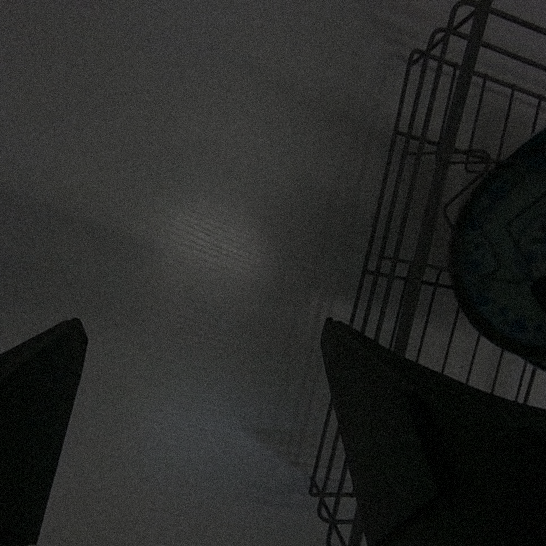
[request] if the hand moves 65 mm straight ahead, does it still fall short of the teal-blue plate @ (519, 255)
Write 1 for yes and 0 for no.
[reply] 1
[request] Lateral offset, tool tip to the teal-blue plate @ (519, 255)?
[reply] 238 mm to the right, approximately.
